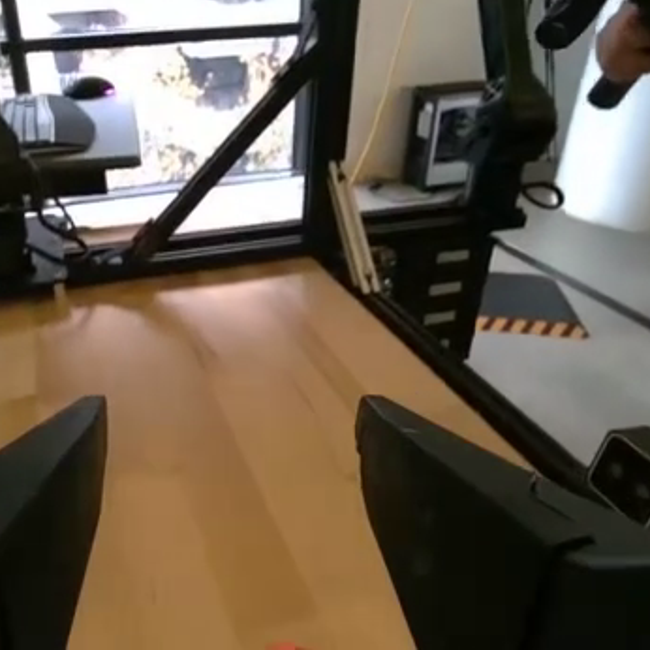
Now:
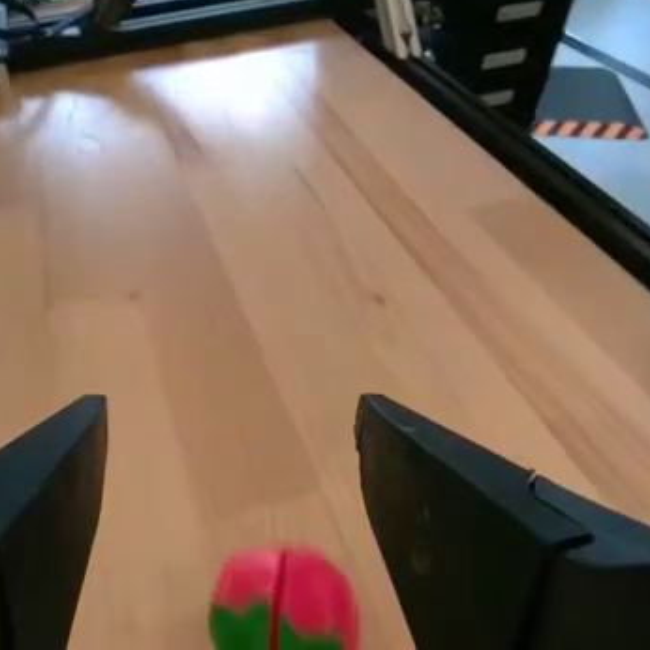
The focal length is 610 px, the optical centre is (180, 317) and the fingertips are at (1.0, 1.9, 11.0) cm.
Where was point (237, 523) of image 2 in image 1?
[263, 638]
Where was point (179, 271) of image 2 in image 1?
[206, 453]
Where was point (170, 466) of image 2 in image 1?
[208, 597]
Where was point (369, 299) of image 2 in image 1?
[347, 479]
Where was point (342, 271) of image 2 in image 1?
[327, 457]
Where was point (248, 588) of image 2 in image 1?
out of view
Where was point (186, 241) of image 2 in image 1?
[210, 430]
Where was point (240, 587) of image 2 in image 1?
out of view
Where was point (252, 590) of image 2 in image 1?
out of view
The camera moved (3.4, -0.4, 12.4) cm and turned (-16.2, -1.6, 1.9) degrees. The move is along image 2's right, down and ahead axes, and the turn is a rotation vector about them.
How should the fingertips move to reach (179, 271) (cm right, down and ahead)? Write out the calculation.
Match in image 1: (206, 453)
Lens distortion: small
With the camera's turn undone = (206, 453) rotated by (16.2, 1.6, -1.9) degrees = (224, 277)
Disparity in x = 224 - 179 = 45 px
Pixels from centre = 224 - 180 = 44 px
Depth = (focal length · move right - pixels from centre · move ahead) / disparity = (610 · 3.4 - 44 · 12.4) / 45 = (2074 - 545.6) / 45 = 1528.4 / 45 = 34.0 cm
Right of the camera = (x - centre x) · depth / focal length = (179 - 180) · 34.0 / 610 = -0.1 cm
Down from the camera = (y - centre y) · depth / focal length = (271 - 317) · 34.0 / 610 = -2.6 cm
Offset = (right, down, depth) - fingertips = (-0.1, -2.6, 34.0) - (1.0, 1.9, 11.0) = (-1.1, -4.5, 23.0) cm
Between the fingers? no
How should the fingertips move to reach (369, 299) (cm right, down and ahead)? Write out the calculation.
Match in image 1: (347, 479)
Lens distortion: small
With the camera's turn undone = (347, 479) rotated by (16.2, 1.6, -1.9) degrees = (362, 298)
Disparity in x = 362 - 369 = -7 px, too small to triangulate
Estimated depth ≈ 30.6 cm
Right of the camera = (x - centre x) · depth / focal length = (369 - 180) · 30.6 / 610 = 9.5 cm
Down from the camera = (y - centre y) · depth / focal length = (299 - 317) · 30.6 / 610 = -0.9 cm
Offset = (right, down, depth) - fingertips = (9.5, -0.9, 30.6) - (1.0, 1.9, 11.0) = (8.5, -2.8, 19.6) cm
Between the fingers? no
